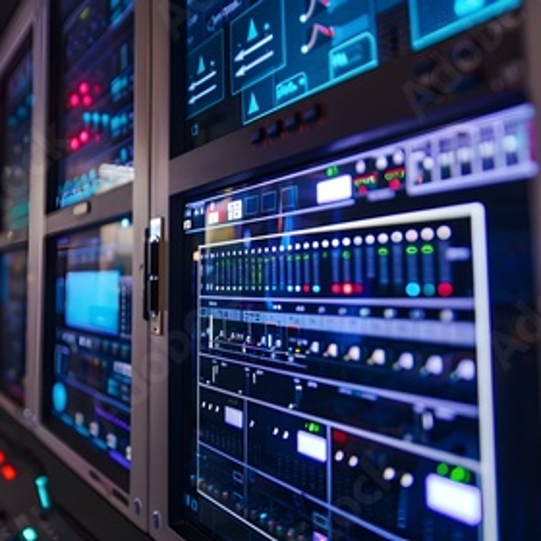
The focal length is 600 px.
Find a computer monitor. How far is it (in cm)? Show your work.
Location: (91, 344)
Opposite edges: (87, 228), (97, 470)
Apparent span = sqrt((97 - 87)^2 + (470 - 228)^2) = 242 px
Real span: about 40.0 cm
Depth = focal length * real span / apparent span = 600 * 40.0 / 242 = 99.2 cm
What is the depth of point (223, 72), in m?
0.709
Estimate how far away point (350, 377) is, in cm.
55.1
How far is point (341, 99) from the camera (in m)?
0.532
